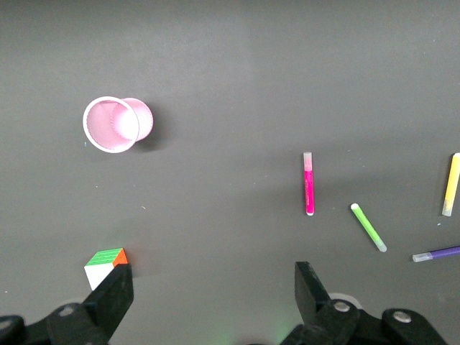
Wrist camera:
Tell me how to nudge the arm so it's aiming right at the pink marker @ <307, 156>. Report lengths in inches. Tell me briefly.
Roughly 6.2 inches to the right and 2.6 inches up.
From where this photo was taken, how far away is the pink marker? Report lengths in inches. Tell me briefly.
Looks like 21.7 inches.
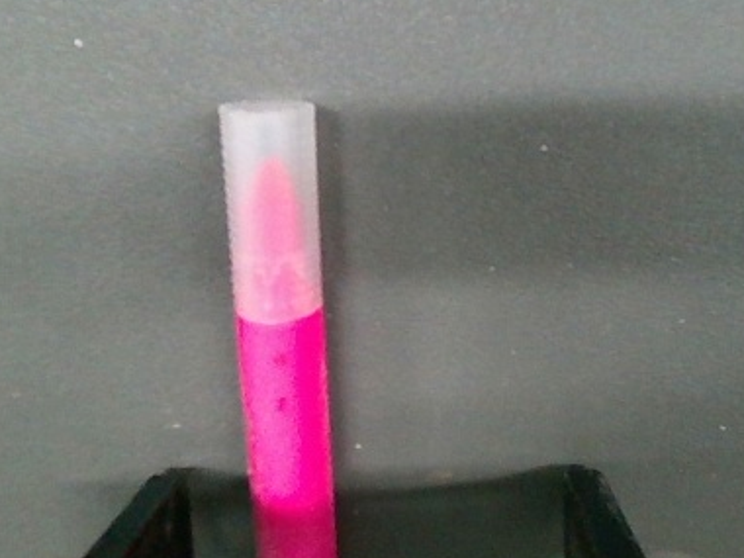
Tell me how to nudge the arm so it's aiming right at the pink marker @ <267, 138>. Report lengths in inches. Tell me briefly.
Roughly 0.6 inches to the left and 3.3 inches up.
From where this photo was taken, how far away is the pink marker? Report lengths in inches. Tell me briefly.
Looks like 4.9 inches.
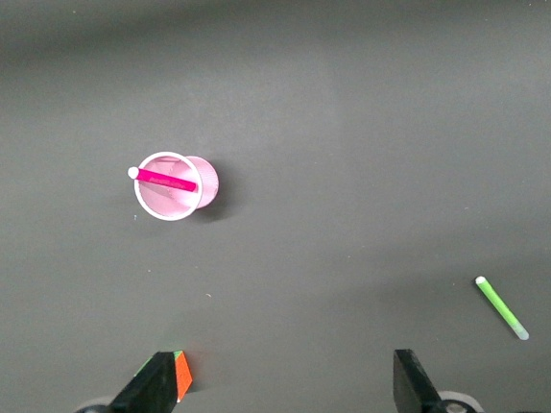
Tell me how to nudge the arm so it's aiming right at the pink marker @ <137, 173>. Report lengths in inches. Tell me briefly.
Roughly 8.1 inches to the left and 4.4 inches up.
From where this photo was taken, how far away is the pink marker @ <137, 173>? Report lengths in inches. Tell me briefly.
Looks like 18.3 inches.
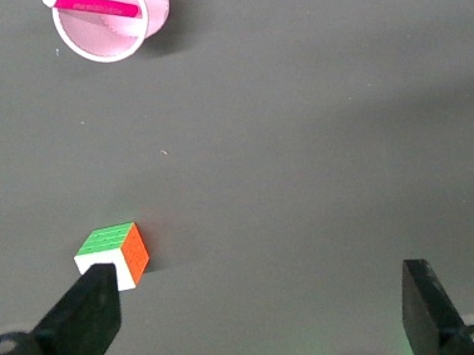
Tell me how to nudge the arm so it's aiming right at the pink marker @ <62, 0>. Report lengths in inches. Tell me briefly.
Roughly 7.8 inches to the left and 5.4 inches up.
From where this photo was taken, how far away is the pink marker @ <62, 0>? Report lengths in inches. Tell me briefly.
Looks like 17.2 inches.
